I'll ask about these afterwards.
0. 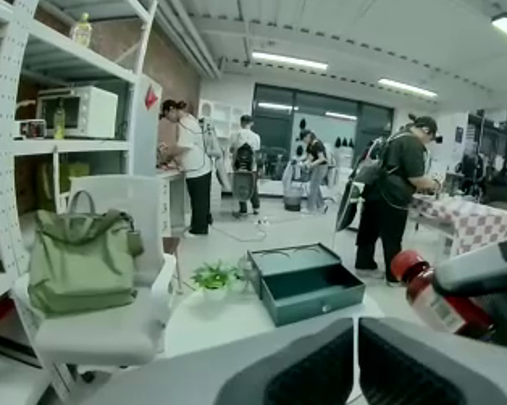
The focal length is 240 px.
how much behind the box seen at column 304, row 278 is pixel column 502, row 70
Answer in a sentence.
Pixel column 502, row 70 is 1.42 meters farther back.
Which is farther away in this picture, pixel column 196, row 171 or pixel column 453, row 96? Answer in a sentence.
Pixel column 453, row 96 is deeper.
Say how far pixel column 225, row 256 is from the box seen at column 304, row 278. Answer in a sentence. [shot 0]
It's about 1.87 meters.
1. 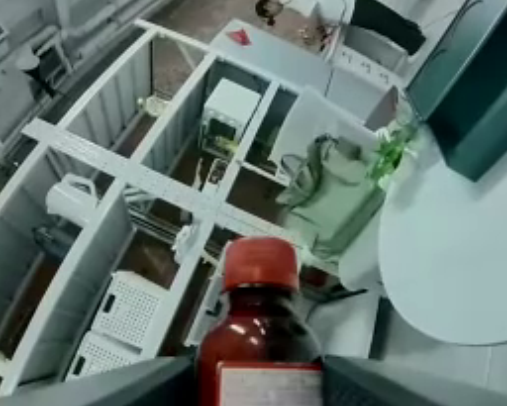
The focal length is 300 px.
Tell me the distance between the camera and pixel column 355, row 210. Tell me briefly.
1.08 meters.
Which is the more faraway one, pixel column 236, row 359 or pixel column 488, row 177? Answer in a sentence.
It's pixel column 488, row 177.
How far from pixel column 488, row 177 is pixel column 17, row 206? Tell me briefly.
Around 1.62 meters, point to point.
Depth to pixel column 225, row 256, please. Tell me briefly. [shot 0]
Approximately 2.44 meters.
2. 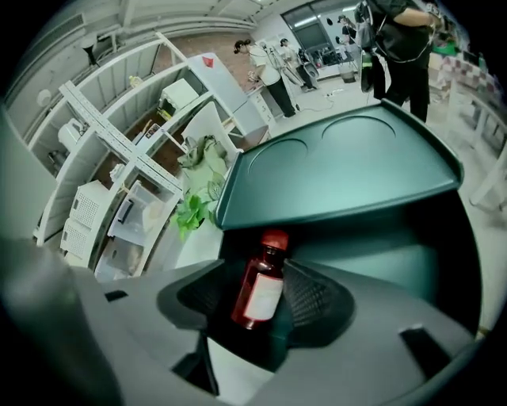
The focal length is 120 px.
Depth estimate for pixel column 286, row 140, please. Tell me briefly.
Around 0.15 meters.
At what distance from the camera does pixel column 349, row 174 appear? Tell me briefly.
Roughly 0.08 meters.
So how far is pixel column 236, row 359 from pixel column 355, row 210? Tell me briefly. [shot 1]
About 1.06 meters.
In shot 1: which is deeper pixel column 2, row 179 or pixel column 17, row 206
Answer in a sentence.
My answer is pixel column 2, row 179.
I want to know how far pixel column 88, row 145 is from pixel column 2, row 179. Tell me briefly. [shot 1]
roughly 1.03 meters
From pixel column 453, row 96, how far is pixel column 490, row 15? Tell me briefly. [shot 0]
Around 2.51 meters.
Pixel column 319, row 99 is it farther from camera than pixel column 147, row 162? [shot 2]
Yes.
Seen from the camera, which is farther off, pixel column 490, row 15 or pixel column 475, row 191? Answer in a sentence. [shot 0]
Pixel column 475, row 191 lies farther out.
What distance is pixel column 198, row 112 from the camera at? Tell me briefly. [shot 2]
Maybe 0.61 meters.
